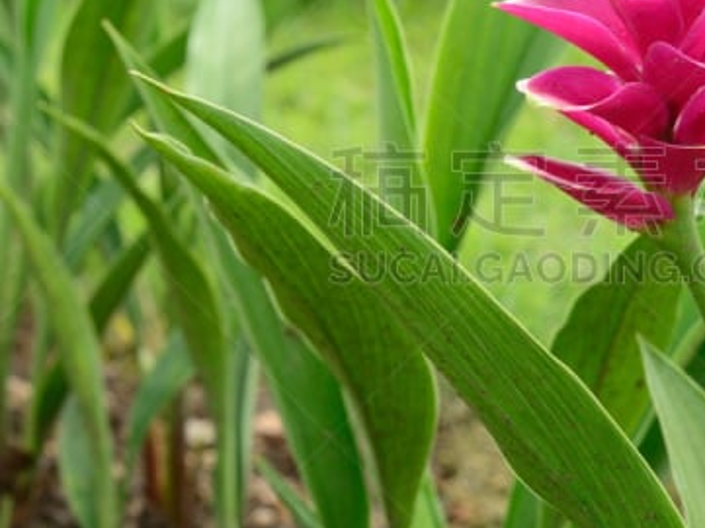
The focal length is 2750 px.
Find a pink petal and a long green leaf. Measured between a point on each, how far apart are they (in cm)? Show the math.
Pink petal: pixel (600, 192), depth ~ 71.2 cm
Long green leaf: pixel (547, 450), depth ~ 74.5 cm
Offset across the image ~ 7.1 cm
Depth offset = 74.5 - 71.2 = 3.3 cm
Distance = sqrt(offset across the image**2 + depth offset**2) = sqrt(7.1**2 + 3.3**2) = 7.8 cm
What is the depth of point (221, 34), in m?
1.036
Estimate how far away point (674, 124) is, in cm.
71.6
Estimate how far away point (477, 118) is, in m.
0.936
